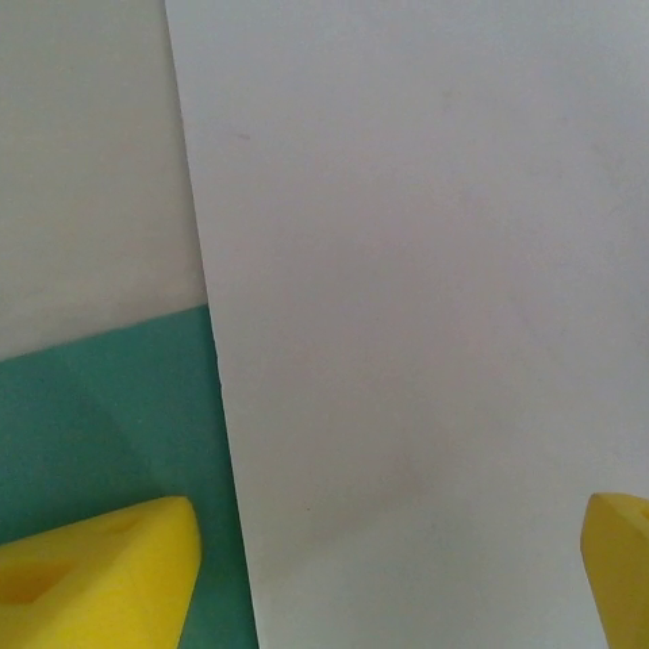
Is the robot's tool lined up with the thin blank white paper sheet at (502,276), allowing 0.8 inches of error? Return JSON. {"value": false}
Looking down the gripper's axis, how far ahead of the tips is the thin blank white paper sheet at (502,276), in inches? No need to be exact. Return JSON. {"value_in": 2}
